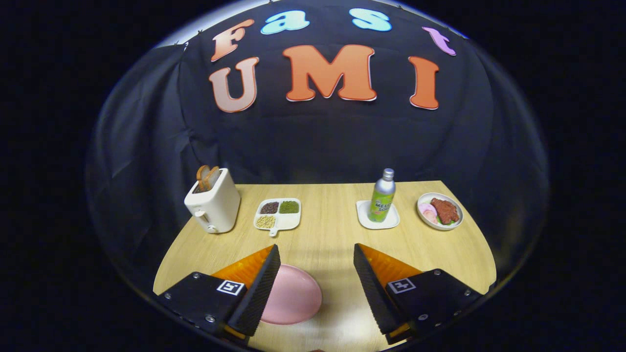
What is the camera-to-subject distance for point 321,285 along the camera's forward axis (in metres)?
0.300

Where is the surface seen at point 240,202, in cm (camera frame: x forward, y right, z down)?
(61.6, -32.0, 9.5)

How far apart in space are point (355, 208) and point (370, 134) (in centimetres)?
34.4

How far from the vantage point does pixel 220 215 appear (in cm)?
41.4

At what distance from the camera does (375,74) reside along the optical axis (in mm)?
434

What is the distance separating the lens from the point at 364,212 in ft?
1.673

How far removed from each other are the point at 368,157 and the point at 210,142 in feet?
2.717

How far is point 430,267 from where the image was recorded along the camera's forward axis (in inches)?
10.96

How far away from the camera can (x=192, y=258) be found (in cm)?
33.6

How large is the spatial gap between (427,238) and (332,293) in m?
0.322

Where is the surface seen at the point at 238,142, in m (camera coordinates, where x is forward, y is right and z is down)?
(0.702, -0.386, -0.229)

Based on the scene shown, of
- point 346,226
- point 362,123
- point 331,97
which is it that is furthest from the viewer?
point 362,123

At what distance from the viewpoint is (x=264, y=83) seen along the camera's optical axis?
0.503 metres

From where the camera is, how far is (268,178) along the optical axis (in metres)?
0.823

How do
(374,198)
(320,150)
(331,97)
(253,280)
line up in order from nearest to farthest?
(253,280) < (374,198) < (331,97) < (320,150)

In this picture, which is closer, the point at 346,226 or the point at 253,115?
the point at 346,226

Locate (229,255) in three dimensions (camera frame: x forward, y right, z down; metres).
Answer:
(0.374, -0.257, 0.246)

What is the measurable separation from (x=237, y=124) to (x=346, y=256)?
0.744 meters

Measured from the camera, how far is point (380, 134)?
0.597 metres

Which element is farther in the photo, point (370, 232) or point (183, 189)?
point (183, 189)

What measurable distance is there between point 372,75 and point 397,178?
55.4 centimetres

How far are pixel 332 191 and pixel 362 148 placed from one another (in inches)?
9.64
